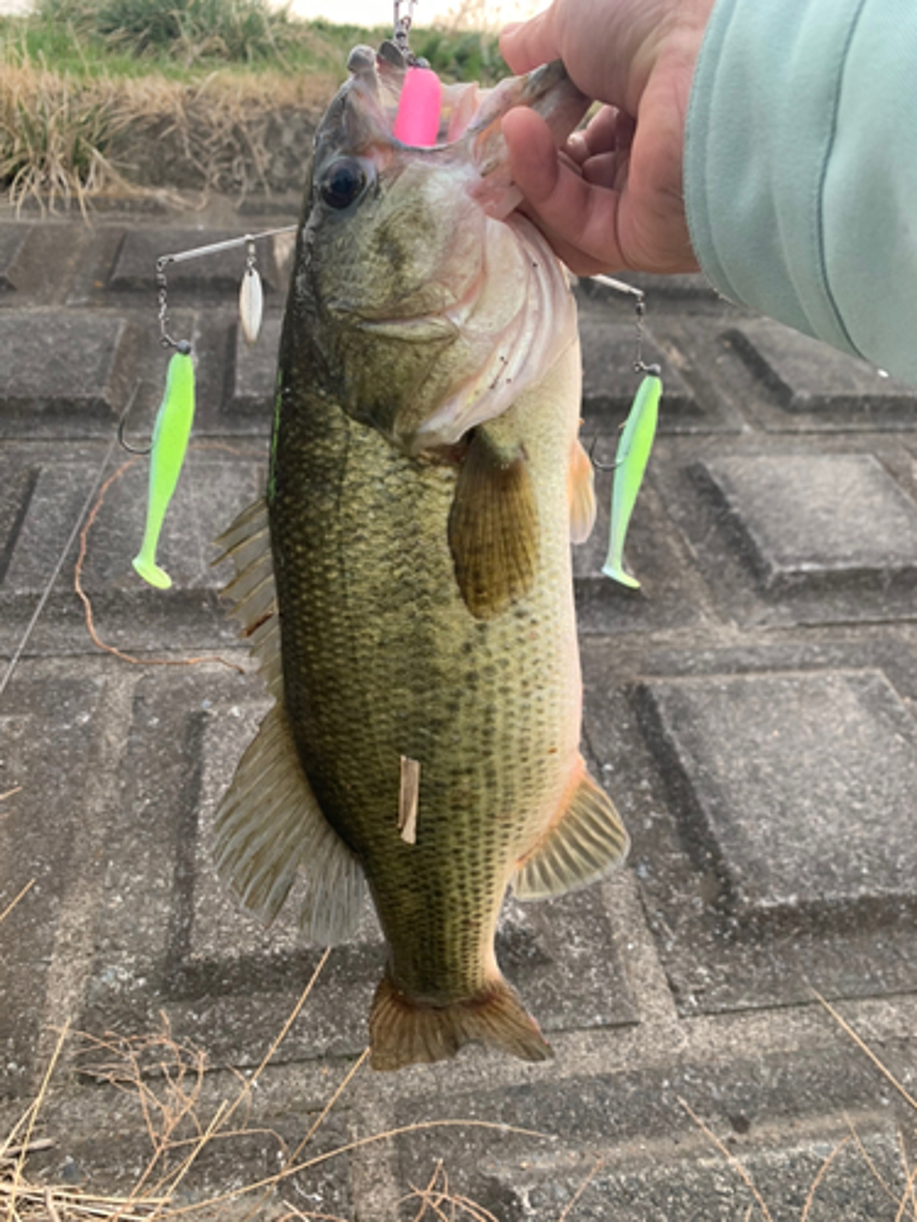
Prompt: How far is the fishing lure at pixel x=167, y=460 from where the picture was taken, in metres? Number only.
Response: 0.49

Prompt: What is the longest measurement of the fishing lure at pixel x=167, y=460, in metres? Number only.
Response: 0.09

